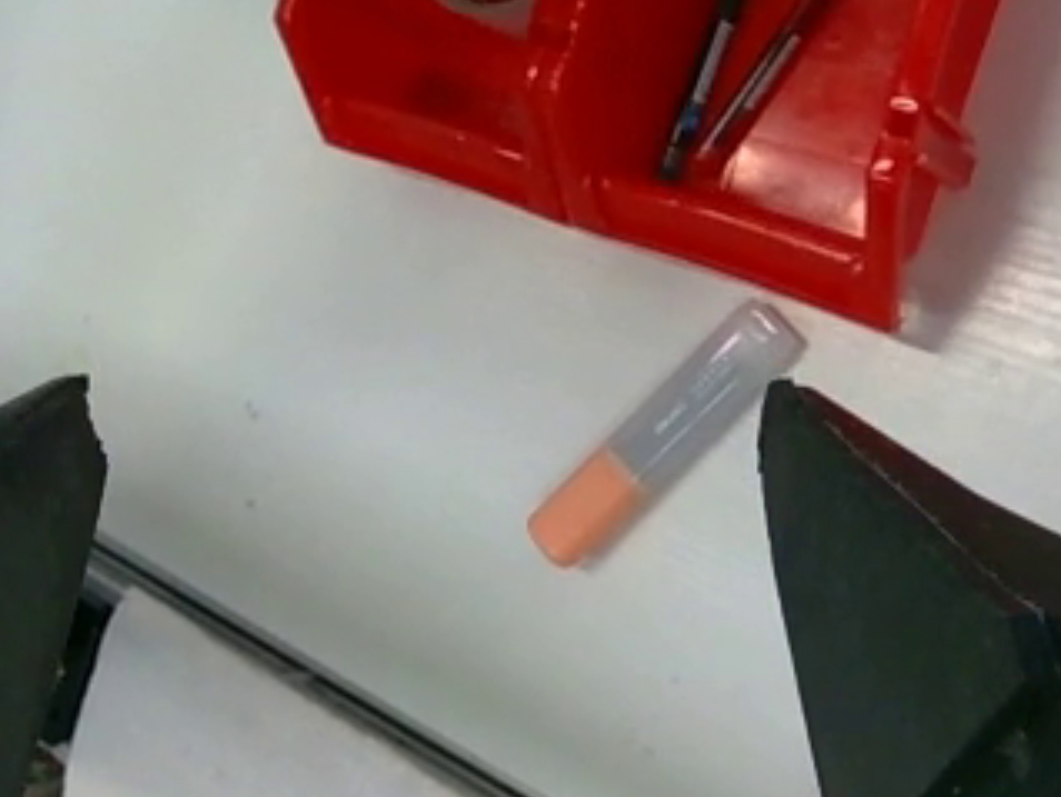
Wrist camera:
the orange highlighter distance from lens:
17.5 inches.
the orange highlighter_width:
1.1 inches.
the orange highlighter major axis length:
4.6 inches.
